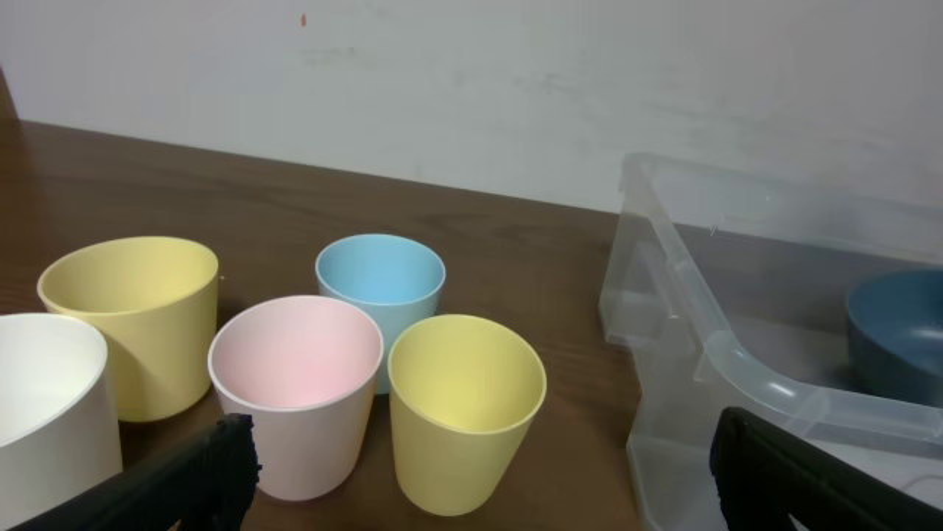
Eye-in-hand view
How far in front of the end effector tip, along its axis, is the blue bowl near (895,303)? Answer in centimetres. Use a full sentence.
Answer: Ignoring sideways offset, the blue bowl near (895,303) is ahead of the fingertips along the gripper's pointing direction by 24.2 centimetres.
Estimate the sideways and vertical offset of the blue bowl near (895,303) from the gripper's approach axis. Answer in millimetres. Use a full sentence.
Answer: Aligning the claw with the blue bowl near (895,303) in the tool frame takes 321 millimetres right and 112 millimetres down.
